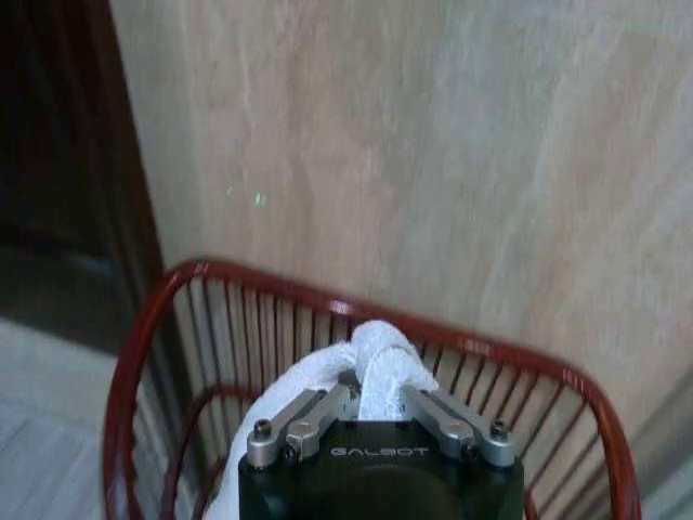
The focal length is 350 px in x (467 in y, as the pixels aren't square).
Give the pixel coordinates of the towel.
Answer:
[379,342]

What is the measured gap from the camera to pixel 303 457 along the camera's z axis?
0.126 metres
